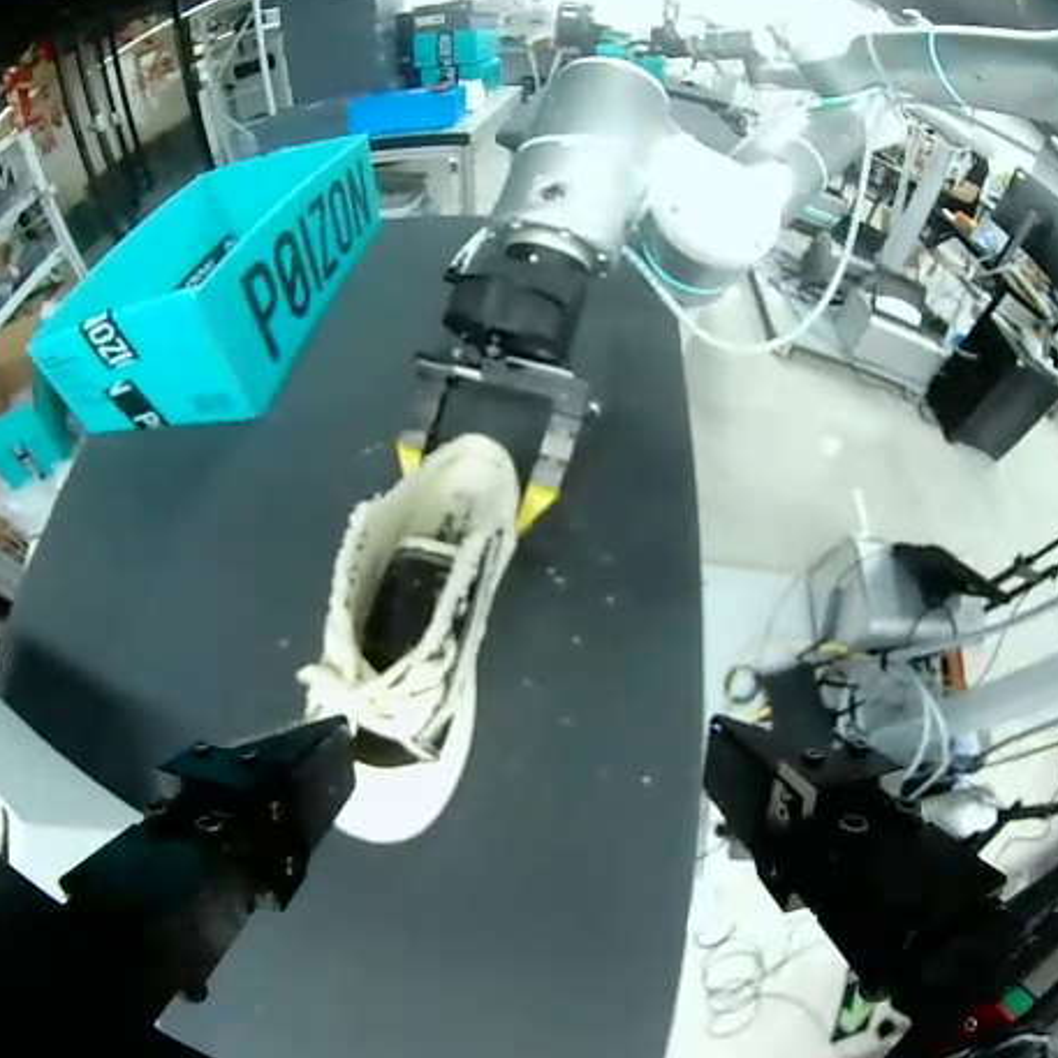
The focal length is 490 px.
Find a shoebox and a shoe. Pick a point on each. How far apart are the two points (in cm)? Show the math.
Shoebox: pixel (193, 320), depth ≈ 28.5 cm
Shoe: pixel (429, 547), depth ≈ 25.7 cm
Gap in the image plane ≈ 27.8 cm
Depth gap = 28.5 - 25.7 = 2.8 cm
Straight-line distance = √(gap in the image plane² + depth gap²) = √(27.8² + 2.8²) = 27.9 cm
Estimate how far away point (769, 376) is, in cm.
150.8
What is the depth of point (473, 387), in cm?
41.5
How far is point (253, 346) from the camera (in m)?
0.36
